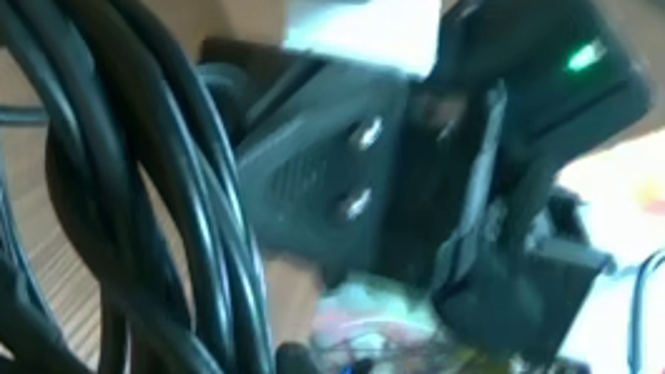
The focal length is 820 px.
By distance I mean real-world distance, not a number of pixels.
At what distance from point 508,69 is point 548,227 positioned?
8.3 cm

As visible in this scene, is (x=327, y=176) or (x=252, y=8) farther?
(x=252, y=8)

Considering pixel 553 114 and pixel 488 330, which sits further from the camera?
pixel 488 330

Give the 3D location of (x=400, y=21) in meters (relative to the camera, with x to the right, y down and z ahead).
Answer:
(0.021, -0.052, 0.254)

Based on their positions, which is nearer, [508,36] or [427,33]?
[427,33]

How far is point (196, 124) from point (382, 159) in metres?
0.163

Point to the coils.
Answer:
(48, 144)

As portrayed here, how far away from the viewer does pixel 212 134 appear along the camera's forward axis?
0.312ft

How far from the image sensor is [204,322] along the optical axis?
9.1 centimetres

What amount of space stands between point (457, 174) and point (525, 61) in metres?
0.067

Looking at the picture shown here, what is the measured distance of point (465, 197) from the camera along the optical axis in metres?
0.259

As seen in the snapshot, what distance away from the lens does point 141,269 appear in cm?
9.1

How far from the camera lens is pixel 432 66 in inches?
10.82

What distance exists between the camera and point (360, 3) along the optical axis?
9.88 inches

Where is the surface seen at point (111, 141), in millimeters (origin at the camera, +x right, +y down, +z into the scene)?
(-25, -5, 92)

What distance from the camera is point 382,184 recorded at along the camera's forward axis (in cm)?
25.9

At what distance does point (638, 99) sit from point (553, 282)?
0.078 metres

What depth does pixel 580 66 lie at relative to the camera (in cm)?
30.2
